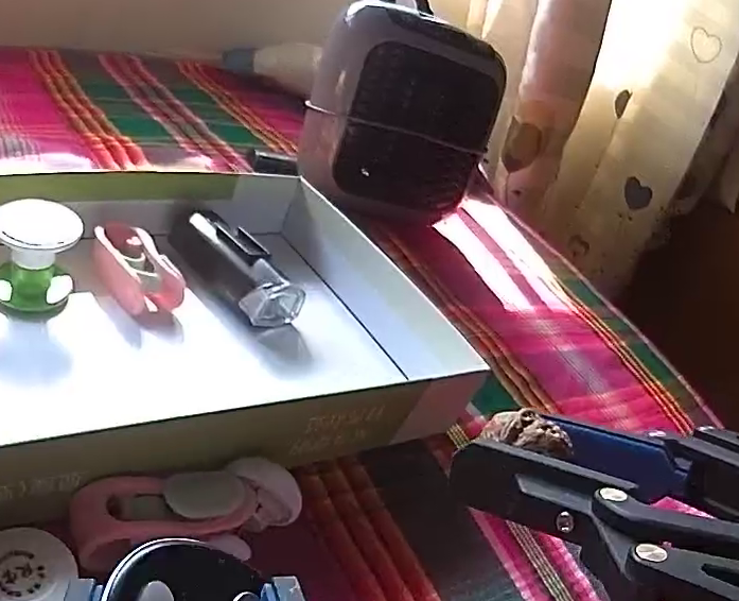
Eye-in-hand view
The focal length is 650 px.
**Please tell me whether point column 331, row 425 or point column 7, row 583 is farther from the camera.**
Point column 331, row 425

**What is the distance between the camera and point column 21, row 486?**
0.140 meters

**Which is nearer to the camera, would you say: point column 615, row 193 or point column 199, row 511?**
Point column 199, row 511

